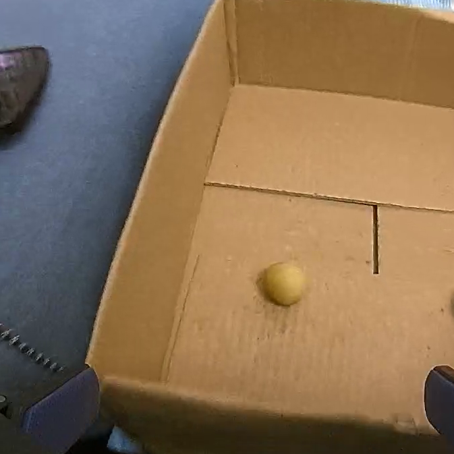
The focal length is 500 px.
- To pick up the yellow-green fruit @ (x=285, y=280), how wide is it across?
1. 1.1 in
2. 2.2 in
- 1. 1.1 in
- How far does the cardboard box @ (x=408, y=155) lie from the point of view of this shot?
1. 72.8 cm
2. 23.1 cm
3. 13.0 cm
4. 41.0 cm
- 4. 41.0 cm
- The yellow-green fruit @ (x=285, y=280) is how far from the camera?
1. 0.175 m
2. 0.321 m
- 2. 0.321 m
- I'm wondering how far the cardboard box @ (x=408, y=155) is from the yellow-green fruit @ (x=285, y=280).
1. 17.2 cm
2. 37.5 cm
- 1. 17.2 cm
